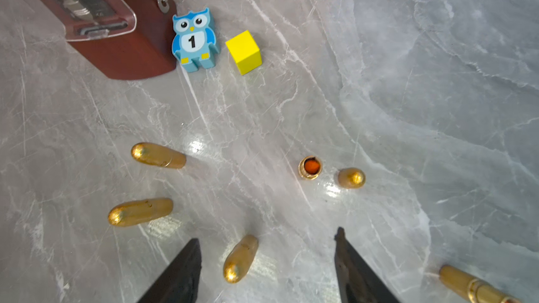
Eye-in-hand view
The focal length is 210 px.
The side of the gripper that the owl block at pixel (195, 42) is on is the left.
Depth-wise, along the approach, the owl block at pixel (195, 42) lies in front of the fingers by 8.4 in.
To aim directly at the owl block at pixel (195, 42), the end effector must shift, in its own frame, up.
